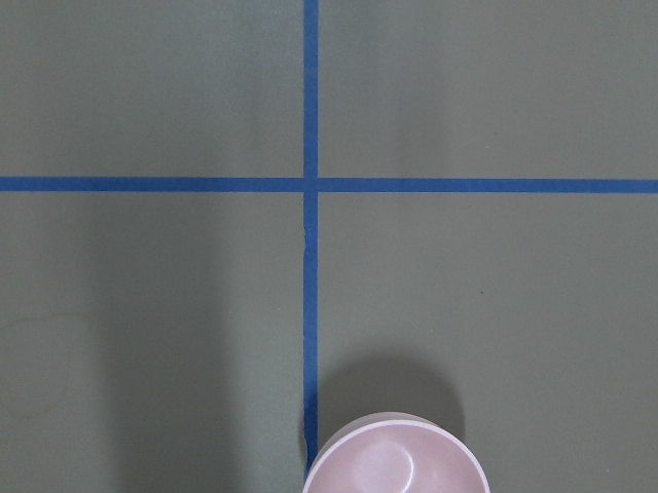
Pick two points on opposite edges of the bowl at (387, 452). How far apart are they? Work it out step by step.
Real span ≈ 9.4 cm
Edge pixels: (320, 452), (470, 452)
Span in the image = 470 - 320 = 150 px
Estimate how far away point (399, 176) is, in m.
0.34
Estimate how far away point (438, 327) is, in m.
0.35
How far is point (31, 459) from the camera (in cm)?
33.2
